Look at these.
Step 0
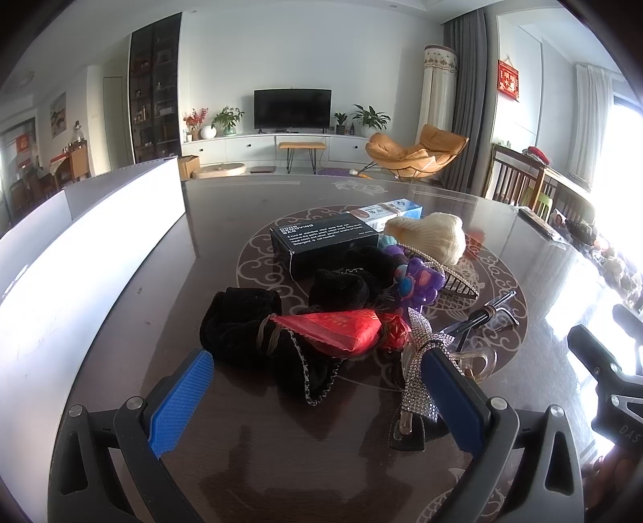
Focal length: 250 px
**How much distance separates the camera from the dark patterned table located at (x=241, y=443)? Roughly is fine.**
about 11 cm

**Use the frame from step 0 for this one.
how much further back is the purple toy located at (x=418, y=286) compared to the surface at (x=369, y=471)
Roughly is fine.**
about 7 cm

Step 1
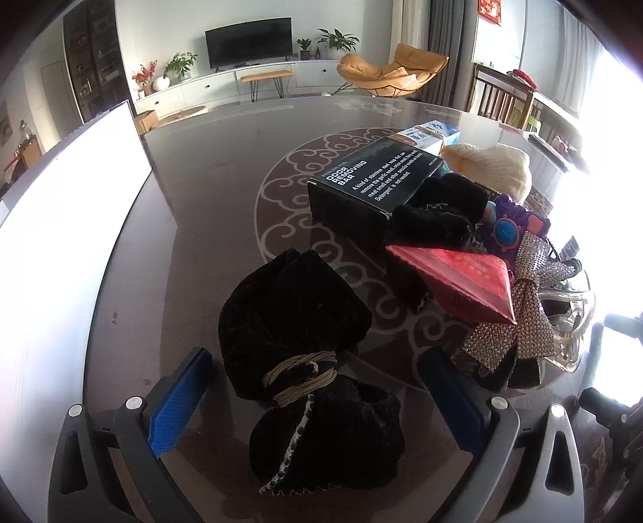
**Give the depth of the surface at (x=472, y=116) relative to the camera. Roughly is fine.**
about 40 cm

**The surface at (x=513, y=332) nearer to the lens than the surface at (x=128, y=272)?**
yes

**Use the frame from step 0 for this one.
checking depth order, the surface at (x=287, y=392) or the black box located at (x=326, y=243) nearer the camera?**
the surface at (x=287, y=392)

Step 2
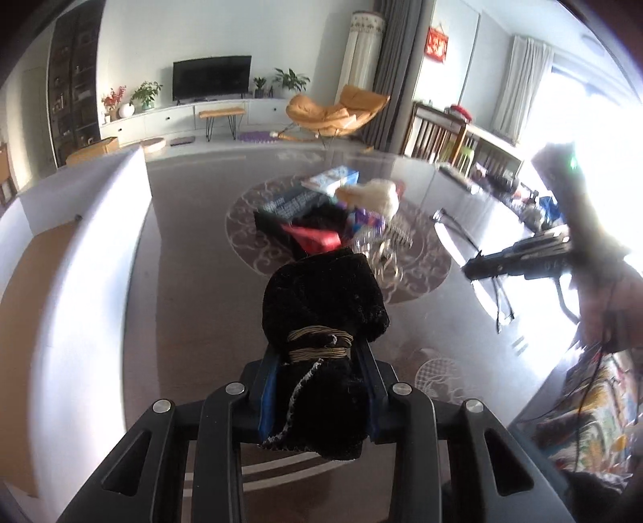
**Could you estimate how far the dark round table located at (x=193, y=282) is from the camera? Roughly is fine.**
about 25 cm

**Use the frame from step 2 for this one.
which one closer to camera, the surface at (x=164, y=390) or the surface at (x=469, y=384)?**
the surface at (x=164, y=390)

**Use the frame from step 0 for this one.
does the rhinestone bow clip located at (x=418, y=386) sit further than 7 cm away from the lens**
yes

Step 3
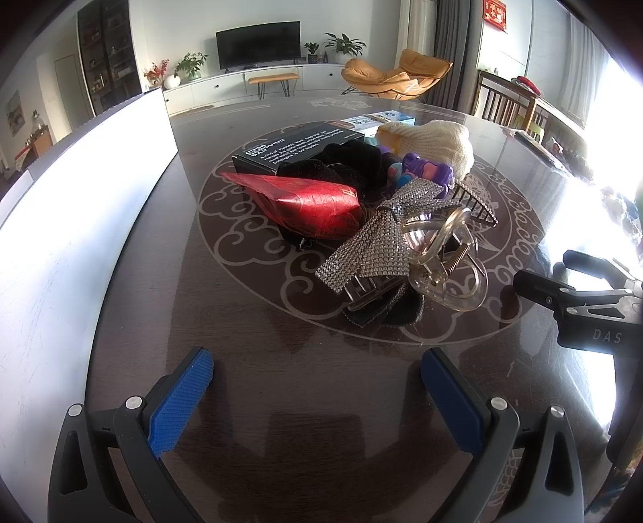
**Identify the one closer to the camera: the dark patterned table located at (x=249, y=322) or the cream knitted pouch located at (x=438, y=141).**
the dark patterned table

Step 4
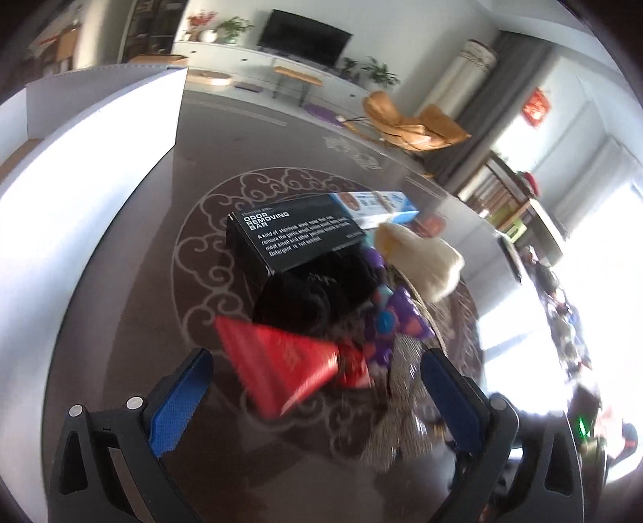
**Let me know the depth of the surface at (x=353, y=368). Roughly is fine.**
about 17 cm

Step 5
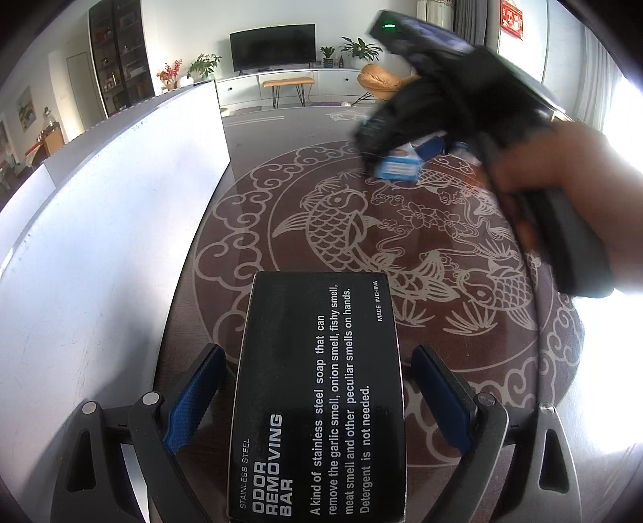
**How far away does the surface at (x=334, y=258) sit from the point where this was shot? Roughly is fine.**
about 15 cm

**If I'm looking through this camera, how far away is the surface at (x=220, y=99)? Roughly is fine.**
about 197 cm

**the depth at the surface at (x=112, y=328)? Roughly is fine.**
about 8 cm

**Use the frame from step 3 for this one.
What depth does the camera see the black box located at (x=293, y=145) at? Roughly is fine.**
about 19 cm

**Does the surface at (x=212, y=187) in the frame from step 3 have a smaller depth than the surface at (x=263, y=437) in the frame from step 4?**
no

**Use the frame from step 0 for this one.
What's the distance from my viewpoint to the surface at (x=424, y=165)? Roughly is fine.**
about 166 cm

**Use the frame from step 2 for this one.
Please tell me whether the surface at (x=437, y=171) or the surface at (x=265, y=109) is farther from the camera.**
the surface at (x=265, y=109)

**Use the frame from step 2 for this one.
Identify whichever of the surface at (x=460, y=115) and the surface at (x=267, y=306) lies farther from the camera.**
the surface at (x=460, y=115)

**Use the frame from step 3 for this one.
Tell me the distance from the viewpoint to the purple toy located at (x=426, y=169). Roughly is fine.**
about 15 cm

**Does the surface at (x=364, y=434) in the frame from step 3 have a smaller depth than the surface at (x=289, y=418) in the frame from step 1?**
no

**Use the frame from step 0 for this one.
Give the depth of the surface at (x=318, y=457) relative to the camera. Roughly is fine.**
about 11 cm

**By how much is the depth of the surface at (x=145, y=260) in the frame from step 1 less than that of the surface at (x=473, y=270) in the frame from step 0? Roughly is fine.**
10 cm

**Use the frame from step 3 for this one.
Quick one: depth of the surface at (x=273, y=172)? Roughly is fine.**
about 17 cm

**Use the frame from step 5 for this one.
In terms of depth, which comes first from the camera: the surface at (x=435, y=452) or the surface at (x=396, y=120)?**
the surface at (x=435, y=452)

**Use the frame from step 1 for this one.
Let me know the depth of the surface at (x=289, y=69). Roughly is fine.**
about 183 cm

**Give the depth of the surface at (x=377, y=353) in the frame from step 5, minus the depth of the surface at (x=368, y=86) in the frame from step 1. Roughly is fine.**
-131 cm

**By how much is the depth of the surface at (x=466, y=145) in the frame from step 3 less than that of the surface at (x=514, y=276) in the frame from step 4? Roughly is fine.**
34 cm

